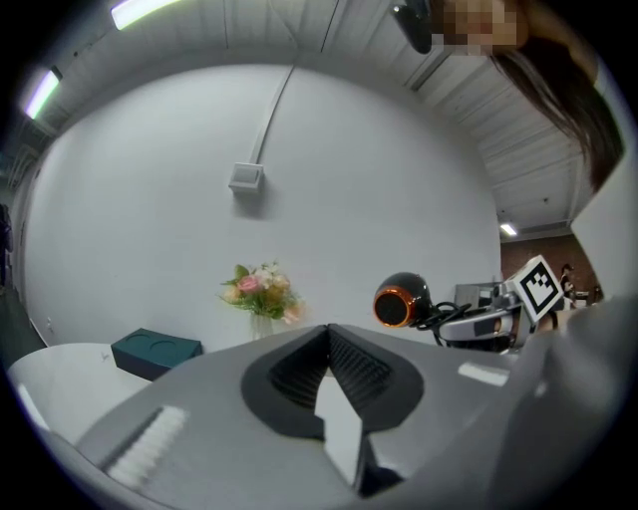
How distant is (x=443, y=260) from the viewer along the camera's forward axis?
23.96 inches

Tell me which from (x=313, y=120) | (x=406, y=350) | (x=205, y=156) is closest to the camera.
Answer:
(x=406, y=350)

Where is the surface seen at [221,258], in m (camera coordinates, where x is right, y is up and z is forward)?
(-0.288, -0.015, 0.394)

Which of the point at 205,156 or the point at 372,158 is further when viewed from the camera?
the point at 372,158

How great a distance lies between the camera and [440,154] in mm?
689

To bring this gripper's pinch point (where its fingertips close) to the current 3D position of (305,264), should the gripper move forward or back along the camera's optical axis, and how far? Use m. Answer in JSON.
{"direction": "forward", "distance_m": 0.344}

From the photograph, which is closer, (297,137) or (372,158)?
(297,137)

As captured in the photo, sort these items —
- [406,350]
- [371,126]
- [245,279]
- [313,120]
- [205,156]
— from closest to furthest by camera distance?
[406,350] < [245,279] < [205,156] < [313,120] < [371,126]

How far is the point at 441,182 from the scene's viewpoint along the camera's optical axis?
2.148 feet

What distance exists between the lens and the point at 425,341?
552 millimetres

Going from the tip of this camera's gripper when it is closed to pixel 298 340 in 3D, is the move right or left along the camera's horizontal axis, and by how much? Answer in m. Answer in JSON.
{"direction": "left", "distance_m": 0.021}

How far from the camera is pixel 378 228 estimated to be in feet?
1.722

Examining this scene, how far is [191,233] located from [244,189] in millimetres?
213

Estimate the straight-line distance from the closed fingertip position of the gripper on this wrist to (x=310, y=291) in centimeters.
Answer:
34.9

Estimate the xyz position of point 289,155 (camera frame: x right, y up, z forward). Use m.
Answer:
(-0.106, 0.339, 0.463)

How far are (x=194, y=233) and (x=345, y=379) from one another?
1.691 feet

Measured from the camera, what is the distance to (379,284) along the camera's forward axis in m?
0.510

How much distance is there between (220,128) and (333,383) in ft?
3.095

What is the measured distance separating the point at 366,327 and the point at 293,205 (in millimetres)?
482

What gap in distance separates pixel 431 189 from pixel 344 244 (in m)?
0.580

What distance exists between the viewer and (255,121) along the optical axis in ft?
1.438

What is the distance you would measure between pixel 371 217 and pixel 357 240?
0.106m

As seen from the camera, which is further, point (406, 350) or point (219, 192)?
point (219, 192)

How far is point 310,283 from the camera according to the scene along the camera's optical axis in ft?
1.486

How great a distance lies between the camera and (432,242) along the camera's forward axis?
59.4cm

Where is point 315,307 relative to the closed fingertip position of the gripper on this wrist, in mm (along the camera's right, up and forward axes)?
(-22, -116, 341)

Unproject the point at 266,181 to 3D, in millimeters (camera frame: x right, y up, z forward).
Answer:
(-171, 230, 440)
